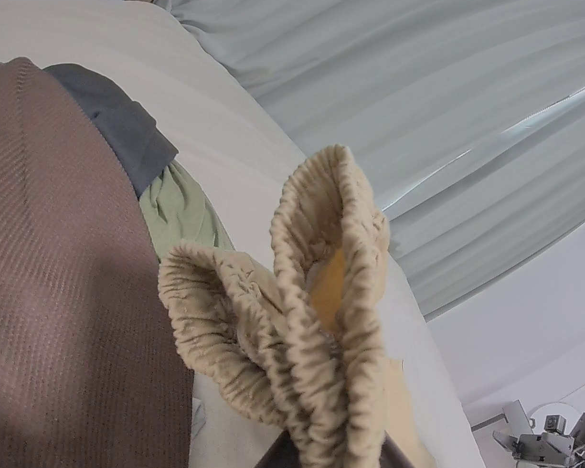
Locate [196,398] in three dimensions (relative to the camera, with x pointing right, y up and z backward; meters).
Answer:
(-0.071, -0.109, -0.143)

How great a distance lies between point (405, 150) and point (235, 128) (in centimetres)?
94.0

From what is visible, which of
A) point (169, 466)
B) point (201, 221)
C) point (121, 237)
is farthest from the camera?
point (201, 221)

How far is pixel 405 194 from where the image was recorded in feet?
4.302

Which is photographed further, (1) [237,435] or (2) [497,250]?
(2) [497,250]

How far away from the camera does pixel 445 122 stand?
3.452 ft

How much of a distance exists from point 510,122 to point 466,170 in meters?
0.379

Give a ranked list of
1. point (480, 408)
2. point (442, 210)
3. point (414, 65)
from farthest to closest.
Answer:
point (480, 408)
point (442, 210)
point (414, 65)

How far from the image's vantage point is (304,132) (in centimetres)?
112.0

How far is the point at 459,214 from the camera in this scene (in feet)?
4.474

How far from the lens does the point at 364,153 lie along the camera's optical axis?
3.864 feet

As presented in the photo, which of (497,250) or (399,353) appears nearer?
(399,353)

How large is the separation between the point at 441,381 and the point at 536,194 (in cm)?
152.2

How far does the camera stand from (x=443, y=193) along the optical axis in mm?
1306

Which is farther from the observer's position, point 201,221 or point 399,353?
point 399,353

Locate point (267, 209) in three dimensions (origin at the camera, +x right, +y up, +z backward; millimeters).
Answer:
(-41, 40, -417)

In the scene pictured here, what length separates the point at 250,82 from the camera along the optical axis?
95.7cm

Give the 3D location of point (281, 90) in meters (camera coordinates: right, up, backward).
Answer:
(-0.059, 0.606, -1.008)

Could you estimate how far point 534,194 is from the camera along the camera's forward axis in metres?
1.248

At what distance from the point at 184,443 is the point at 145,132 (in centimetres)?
22.7

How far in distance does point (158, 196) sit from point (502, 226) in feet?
6.649

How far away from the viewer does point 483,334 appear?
1614mm

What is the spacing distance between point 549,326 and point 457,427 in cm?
171.0
